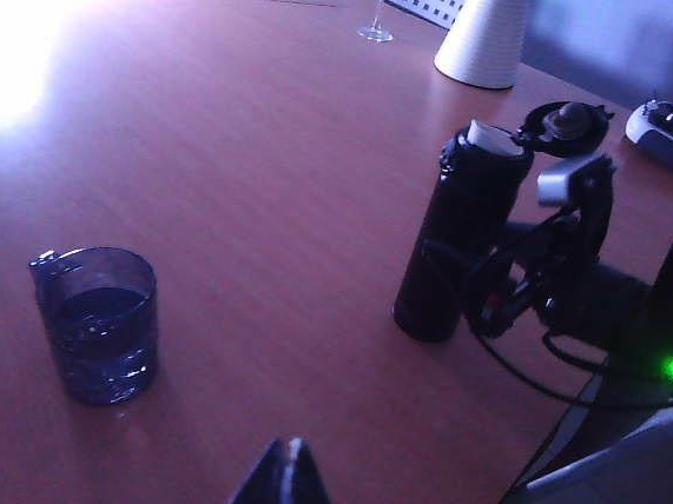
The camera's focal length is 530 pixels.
How far back from the lens is the black thermos cup at 460,237? I need it in inches. A rough figure will do. Format: JSON
Answer:
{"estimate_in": 17}
Roughly how far is point 10,363 from the black thermos cup at 460,237 in the actual scene? I need it in inches. A rough figure will do. Format: JSON
Answer:
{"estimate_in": 15}
the depth at point 215,118? I need it in inches. A rough figure will do. Format: JSON
Answer:
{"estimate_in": 31}
